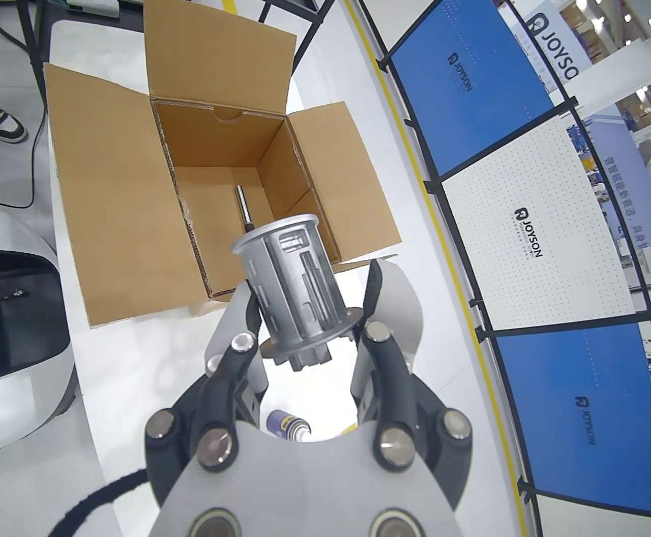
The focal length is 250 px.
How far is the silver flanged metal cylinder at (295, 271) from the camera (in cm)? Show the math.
Real span ≈ 6.5 cm
Endpoints: (280, 219), (321, 363)
Span in the image = √((321 - 280)² + (363 - 219)²) = 150 px
Depth = focal length · real span / span in the image = 250 · 6.5 / 150 = 10.8 cm
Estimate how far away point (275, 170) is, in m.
0.51
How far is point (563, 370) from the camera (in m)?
1.72
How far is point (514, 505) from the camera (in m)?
1.92
